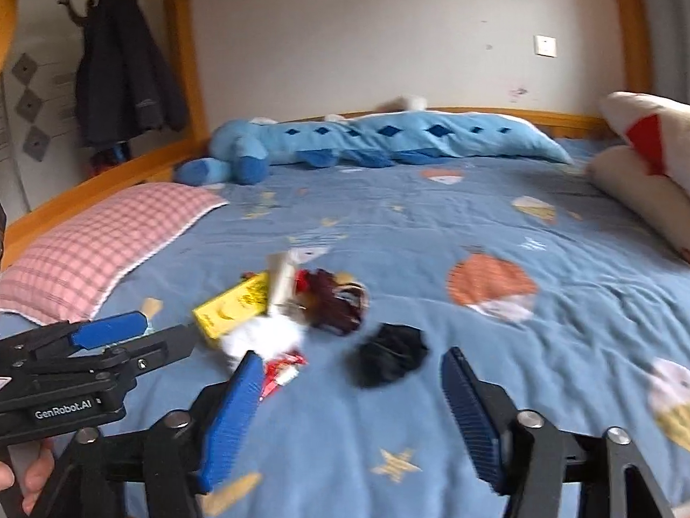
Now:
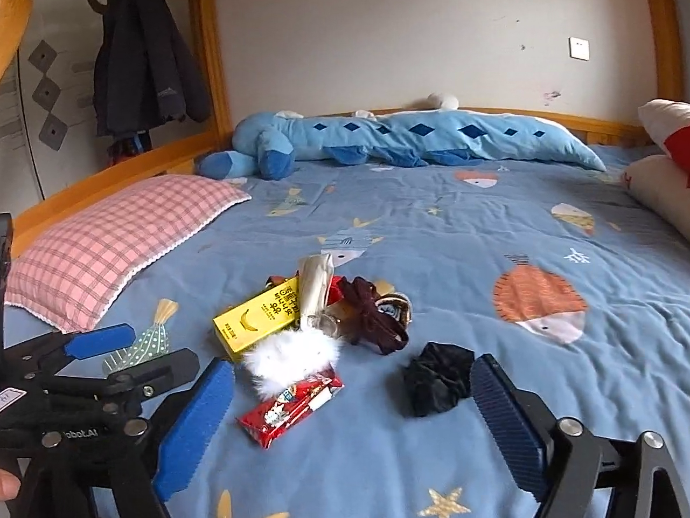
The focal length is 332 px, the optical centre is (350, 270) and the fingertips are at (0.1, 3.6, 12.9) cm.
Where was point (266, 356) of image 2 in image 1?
[240, 339]
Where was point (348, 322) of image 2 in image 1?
[312, 309]
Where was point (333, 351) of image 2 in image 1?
[298, 334]
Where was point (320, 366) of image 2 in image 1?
[287, 347]
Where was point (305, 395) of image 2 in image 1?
[274, 372]
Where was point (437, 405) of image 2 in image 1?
[388, 377]
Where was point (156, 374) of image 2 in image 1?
[151, 348]
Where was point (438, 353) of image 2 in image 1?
[390, 332]
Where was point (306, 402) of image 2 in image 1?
[274, 378]
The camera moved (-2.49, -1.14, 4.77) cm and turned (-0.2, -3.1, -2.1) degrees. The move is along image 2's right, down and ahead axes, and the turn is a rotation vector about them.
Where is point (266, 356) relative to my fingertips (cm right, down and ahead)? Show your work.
In image 1: (240, 339)
Lens distortion: small
Without the rotation = (240, 339) rotated by (0.2, 3.1, 2.1) degrees = (257, 333)
Parallax in y = 333 - 356 = -23 px
Pixels from centre = 333 - 270 = 63 px
Depth = (focal length × move down - pixels from centre × move ahead) / parallax = (332 × (-1.14) - 63 × 4.77) / (-23) = (-378.48 - 300.51) / (-23) = -678.99 / (-23) = 29.5 cm
Right of the camera ≈ -7.8 cm
Down from the camera ≈ 8.0 cm
Offset = (right, down, depth) - fingertips = (-7.8, 8.0, 29.5) - (0.1, 3.6, 12.9) = (-7.9, 4.4, 16.6) cm
Would closing now pinch that exact spot? no
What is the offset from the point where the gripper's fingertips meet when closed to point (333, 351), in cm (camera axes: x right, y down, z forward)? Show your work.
In image 1: (298, 334)
Lens distortion: small
Without the rotation = (298, 334) rotated by (0.2, 3.1, 2.1) degrees = (314, 331)
Parallax in y = 331 - 351 = -20 px
Pixels from centre = 331 - 270 = 61 px
Depth = (focal length × move down - pixels from centre × move ahead) / parallax = (332 × (-1.14) - 61 × 4.77) / (-20) = (-378.48 - 290.97) / (-20) = -669.45 / (-20) = 33.5 cm
Right of the camera ≈ -1.8 cm
Down from the camera ≈ 8.4 cm
Offset = (right, down, depth) - fingertips = (-1.8, 8.4, 33.5) - (0.1, 3.6, 12.9) = (-1.9, 4.8, 20.6) cm
Would closing now pinch that exact spot? no
